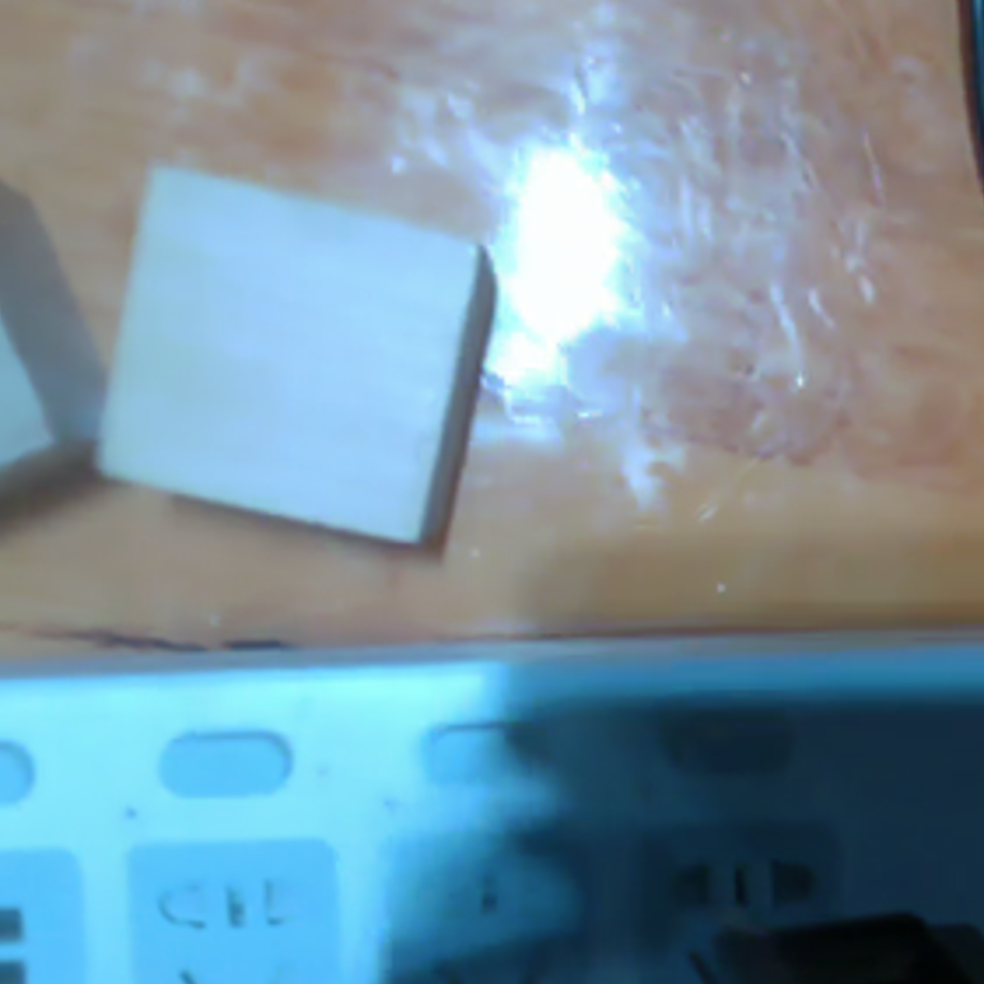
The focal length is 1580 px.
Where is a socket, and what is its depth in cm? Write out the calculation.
Location: (236, 908)
Edges: (135, 944), (338, 938)
Size in pixels = √((338 - 135)² + (944 - 938)²) = 203 px
Actual size ≈ 3.4 cm
Depth = focal length · actual size / size in pixels = 1580 · 3.4 / 203 = 26.5 cm
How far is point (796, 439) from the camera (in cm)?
29.0
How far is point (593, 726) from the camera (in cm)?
26.0
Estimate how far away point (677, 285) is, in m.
0.287
